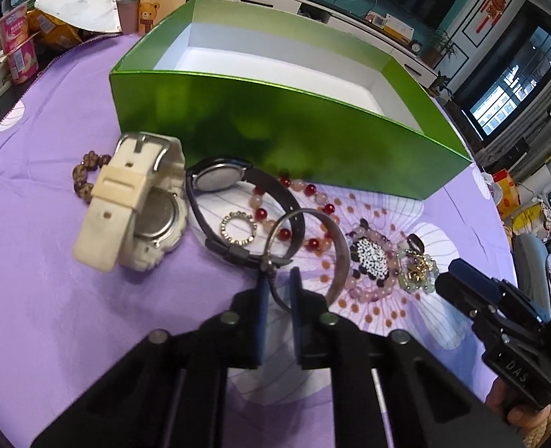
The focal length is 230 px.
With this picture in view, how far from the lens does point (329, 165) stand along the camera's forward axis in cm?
15.3

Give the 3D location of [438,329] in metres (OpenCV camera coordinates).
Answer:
(0.143, 0.095, 0.152)

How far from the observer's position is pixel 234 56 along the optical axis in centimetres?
22.6

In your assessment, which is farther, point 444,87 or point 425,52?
point 444,87

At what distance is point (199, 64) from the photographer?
201 millimetres

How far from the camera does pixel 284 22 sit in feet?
0.650

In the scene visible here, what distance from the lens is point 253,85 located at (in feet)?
0.304

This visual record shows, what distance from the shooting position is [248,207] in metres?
0.147

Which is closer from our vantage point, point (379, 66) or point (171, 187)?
point (171, 187)

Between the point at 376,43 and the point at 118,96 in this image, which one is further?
the point at 376,43

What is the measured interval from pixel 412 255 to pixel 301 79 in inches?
9.11

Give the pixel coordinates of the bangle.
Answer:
(338,247)

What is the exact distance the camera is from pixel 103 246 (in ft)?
0.205

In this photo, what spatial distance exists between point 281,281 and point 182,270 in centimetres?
5.7

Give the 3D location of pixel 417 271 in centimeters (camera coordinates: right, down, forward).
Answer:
(11.6, 4.0, 16.3)

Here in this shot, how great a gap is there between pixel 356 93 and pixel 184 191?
27.4cm

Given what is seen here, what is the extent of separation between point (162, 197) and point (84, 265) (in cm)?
6.5

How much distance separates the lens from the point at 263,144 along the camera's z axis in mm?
131
